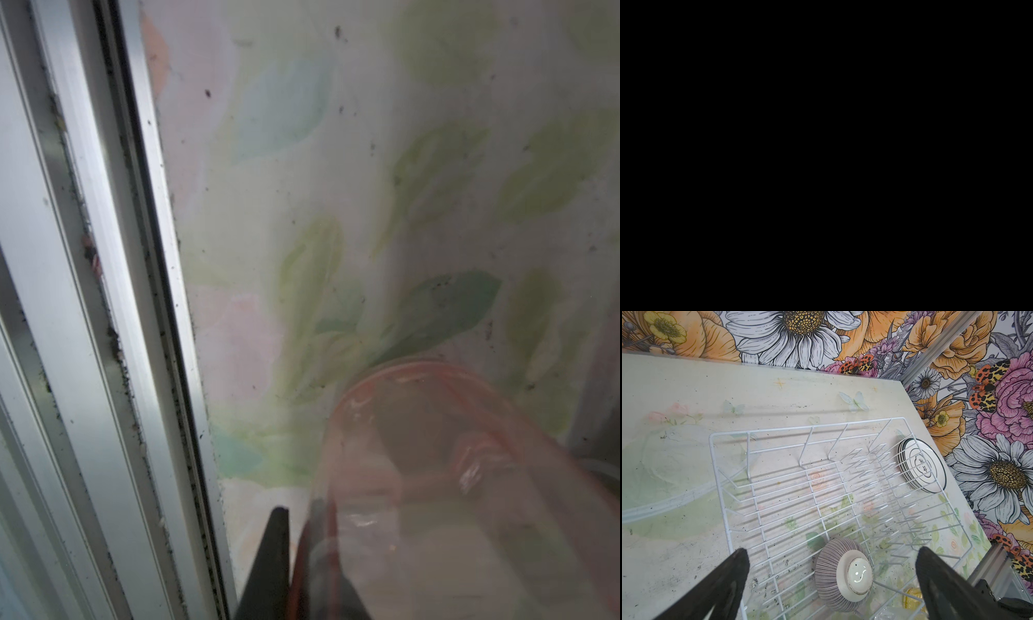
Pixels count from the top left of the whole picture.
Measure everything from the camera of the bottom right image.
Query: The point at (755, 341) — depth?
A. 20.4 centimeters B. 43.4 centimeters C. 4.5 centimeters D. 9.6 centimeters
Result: B. 43.4 centimeters
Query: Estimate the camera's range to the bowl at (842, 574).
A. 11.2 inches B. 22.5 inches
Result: A. 11.2 inches
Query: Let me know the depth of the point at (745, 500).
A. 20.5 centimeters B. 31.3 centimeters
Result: B. 31.3 centimeters
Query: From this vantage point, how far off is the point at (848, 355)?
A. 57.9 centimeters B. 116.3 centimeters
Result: A. 57.9 centimeters
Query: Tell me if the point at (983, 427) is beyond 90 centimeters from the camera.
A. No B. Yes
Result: A. No
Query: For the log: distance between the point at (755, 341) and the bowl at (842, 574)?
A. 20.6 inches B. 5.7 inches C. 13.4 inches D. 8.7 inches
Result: A. 20.6 inches
